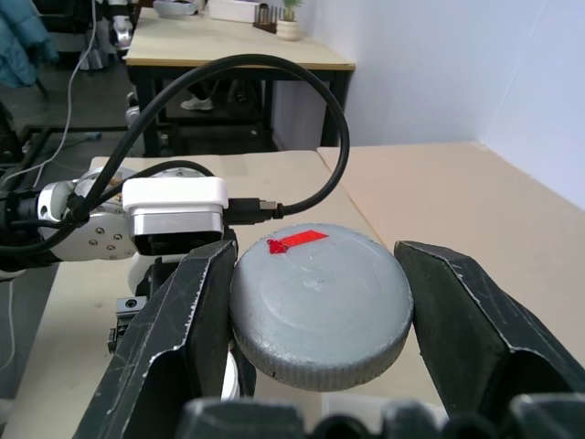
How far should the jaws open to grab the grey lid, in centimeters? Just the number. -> 4.3
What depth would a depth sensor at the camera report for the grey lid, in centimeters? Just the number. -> 8.3
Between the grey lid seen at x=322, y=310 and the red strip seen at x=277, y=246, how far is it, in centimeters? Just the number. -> 2.4
